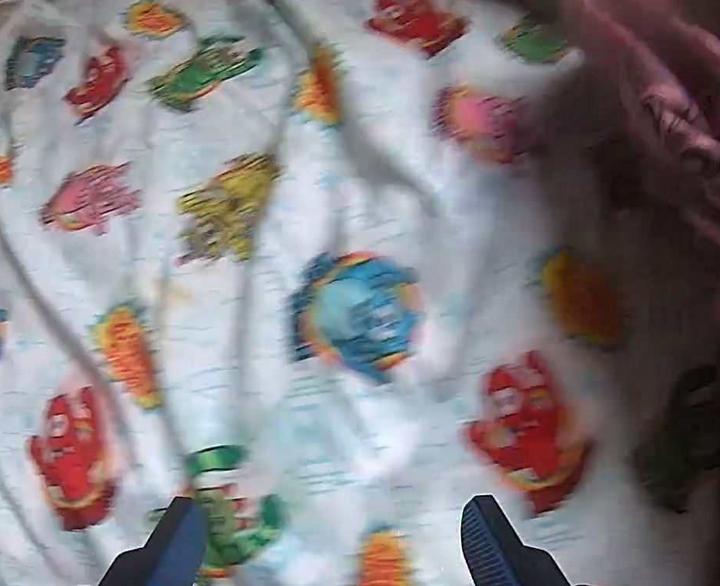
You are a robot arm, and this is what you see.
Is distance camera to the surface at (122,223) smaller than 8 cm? No.
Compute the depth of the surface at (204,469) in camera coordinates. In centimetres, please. 15.2 cm.
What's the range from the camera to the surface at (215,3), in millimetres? 214 mm.
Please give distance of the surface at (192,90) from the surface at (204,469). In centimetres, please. 16.0 cm.
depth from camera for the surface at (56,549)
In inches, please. 5.7 in.
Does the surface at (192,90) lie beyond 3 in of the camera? Yes.
